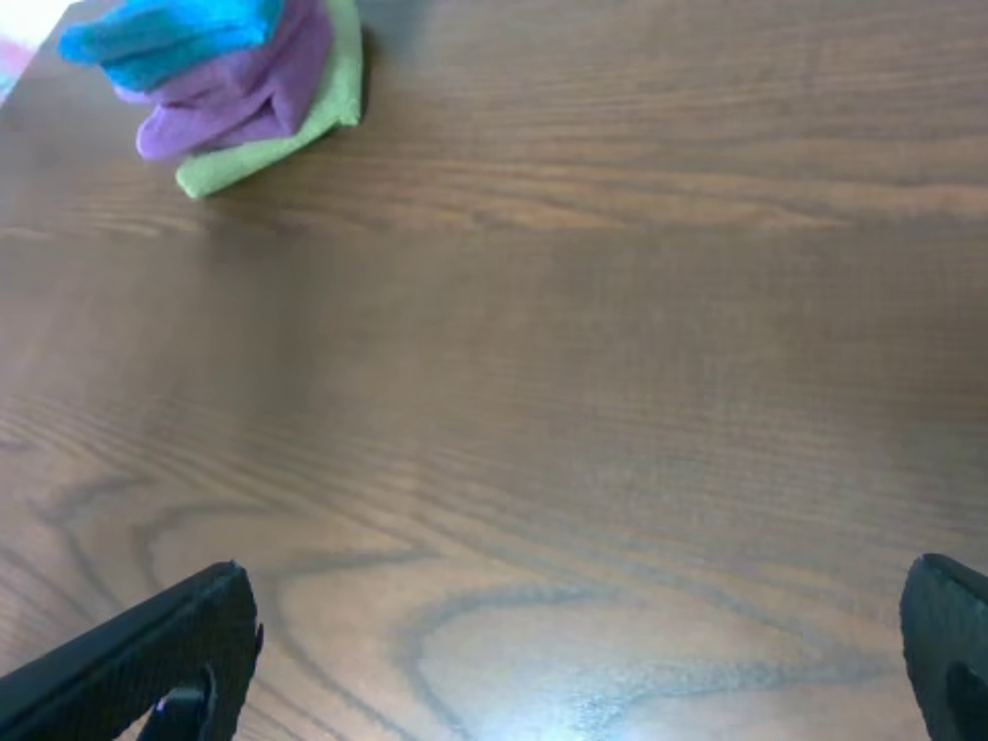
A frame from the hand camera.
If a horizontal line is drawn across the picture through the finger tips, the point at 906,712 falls below it.
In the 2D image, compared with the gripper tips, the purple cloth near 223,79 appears higher.
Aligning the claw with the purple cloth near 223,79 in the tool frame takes 21.9 centimetres left and 6.3 centimetres up.
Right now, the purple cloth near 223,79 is 44.4 centimetres from the gripper tips.
